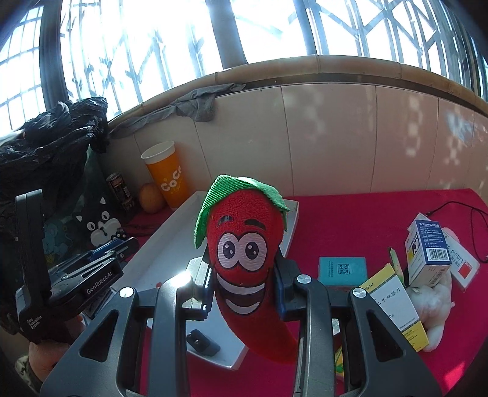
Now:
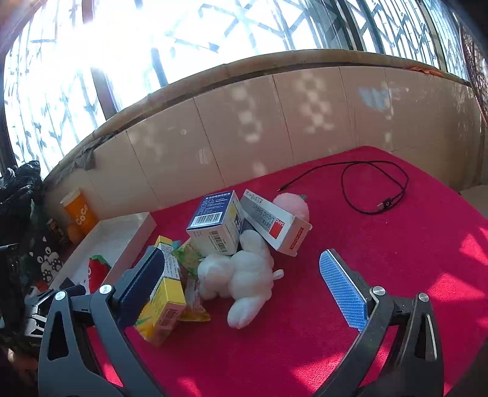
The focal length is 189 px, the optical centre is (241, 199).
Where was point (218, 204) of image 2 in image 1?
[437, 237]
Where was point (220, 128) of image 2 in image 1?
[390, 130]
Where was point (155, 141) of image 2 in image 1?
[318, 115]
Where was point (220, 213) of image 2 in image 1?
[445, 250]
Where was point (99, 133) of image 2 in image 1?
[227, 77]
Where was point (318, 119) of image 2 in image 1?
[453, 153]
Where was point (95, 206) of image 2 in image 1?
[191, 170]
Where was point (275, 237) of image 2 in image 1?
[464, 277]
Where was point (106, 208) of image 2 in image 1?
[210, 177]
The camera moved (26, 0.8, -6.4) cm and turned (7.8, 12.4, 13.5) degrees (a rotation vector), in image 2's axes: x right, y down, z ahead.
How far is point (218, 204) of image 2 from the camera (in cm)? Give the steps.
Match in image 1: (437, 237)
Lens distortion: too large to triangulate
Estimated depth ≈ 25.3 cm
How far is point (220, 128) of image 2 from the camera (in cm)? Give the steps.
Match in image 1: (390, 130)
Lens distortion: too large to triangulate
Estimated depth ≈ 43.1 cm
